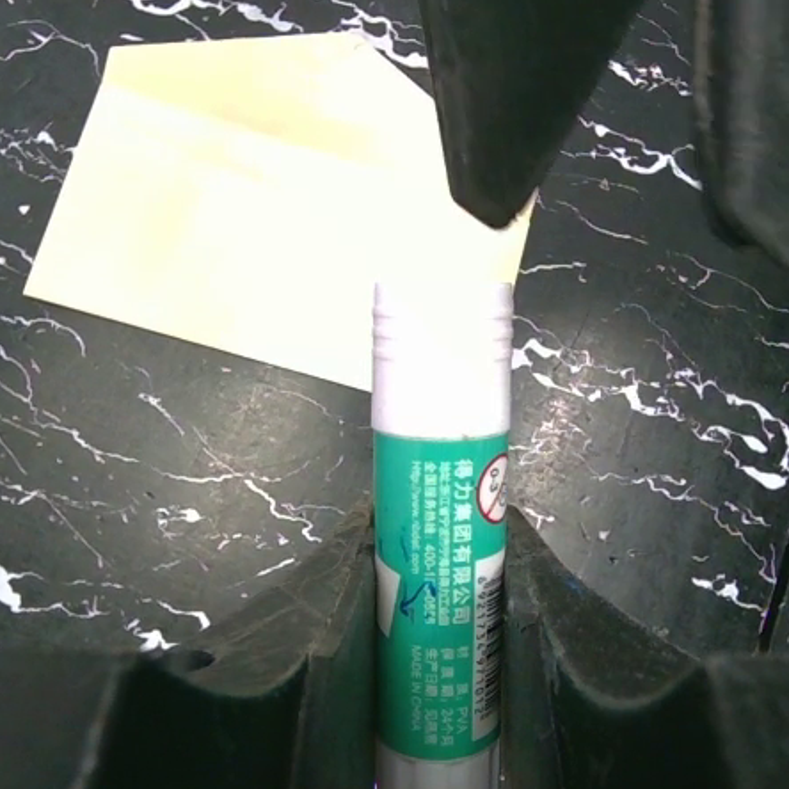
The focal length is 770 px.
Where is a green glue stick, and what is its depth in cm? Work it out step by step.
Position in the image: (441, 326)
Edges: (375, 556), (503, 558)
Apparent size = √((503 - 375)² + (558 - 556)²) = 128 px
Actual size ≈ 1.8 cm
Depth = focal length × actual size / apparent size = 770 × 1.8 / 128 = 10.8 cm
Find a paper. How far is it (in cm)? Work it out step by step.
Position in the image: (253, 198)
Edges: (82, 134), (519, 258)
Apparent size = √((519 - 82)² + (258 - 134)²) = 454 px
Actual size ≈ 22.1 cm
Depth = focal length × actual size / apparent size = 770 × 22.1 / 454 = 37.5 cm
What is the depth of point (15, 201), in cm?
35.4
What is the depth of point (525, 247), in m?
0.402
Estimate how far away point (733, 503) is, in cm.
40.2
